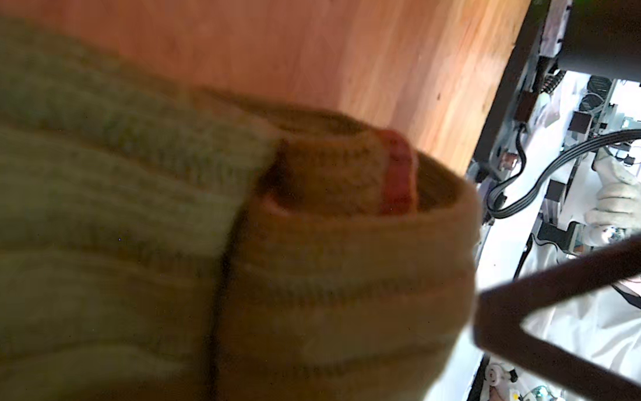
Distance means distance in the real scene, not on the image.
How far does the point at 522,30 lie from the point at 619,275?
0.137 metres

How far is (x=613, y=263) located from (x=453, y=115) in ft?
0.249

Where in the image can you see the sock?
(49, 243)

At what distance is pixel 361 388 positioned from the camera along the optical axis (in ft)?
0.211

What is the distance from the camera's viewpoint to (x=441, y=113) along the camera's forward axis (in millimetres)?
151

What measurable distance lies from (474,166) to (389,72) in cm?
13.1

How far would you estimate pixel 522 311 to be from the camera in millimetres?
116

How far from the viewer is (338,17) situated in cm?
8.3

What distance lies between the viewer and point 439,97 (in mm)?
142

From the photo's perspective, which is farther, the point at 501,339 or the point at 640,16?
the point at 640,16

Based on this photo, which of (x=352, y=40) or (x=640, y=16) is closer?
(x=352, y=40)

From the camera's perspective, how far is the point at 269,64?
7.1 centimetres

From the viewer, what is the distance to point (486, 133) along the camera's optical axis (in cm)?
21.1

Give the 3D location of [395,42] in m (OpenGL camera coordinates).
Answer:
(0.020, 0.040, -0.105)

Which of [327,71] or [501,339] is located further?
[501,339]

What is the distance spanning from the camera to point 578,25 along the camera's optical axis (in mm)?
213

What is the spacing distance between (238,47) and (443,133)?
11.3 centimetres

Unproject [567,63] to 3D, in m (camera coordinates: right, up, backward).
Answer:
(0.146, 0.076, -0.233)
